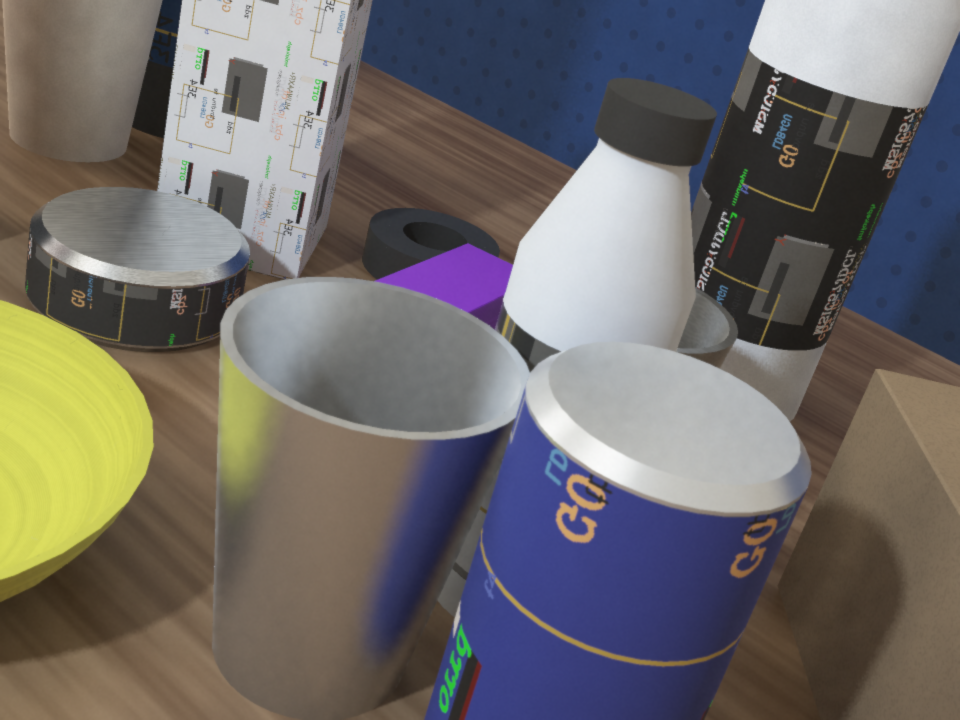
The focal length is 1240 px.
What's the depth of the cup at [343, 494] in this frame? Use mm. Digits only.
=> 286
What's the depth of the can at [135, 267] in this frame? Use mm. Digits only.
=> 459
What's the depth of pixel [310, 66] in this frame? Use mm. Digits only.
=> 513
